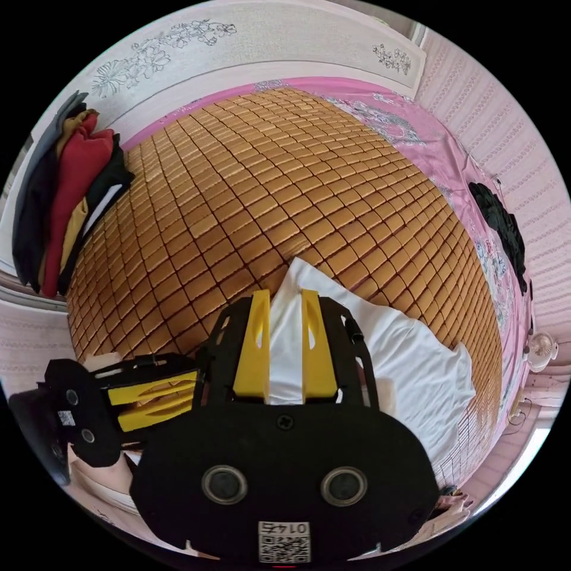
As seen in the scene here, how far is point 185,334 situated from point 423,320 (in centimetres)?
33.2

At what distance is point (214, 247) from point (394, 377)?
11.71 inches

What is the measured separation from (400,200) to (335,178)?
0.13m

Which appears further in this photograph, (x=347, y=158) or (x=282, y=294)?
(x=347, y=158)

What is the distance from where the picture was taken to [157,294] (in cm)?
18.1

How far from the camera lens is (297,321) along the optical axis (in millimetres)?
185

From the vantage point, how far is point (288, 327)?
0.597ft

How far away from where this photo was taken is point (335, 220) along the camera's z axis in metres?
0.22

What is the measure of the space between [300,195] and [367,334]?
0.689 feet

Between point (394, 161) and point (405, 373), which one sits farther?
point (394, 161)

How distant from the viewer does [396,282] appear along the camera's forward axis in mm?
206

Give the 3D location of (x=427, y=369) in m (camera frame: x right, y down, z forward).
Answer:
(0.221, 0.123, 0.187)

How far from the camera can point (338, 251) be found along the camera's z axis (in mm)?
208

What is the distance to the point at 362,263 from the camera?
0.21 metres

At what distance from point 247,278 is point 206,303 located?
5.8cm

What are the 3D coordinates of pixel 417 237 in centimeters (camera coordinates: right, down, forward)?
(22.7, -9.2, 22.6)

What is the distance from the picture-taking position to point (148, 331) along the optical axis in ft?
0.56

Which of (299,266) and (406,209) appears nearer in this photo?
(299,266)

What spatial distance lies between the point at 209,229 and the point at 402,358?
318mm

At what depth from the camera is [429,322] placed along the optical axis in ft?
0.66

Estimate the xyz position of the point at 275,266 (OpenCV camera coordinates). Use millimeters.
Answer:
(-13, -28, 198)
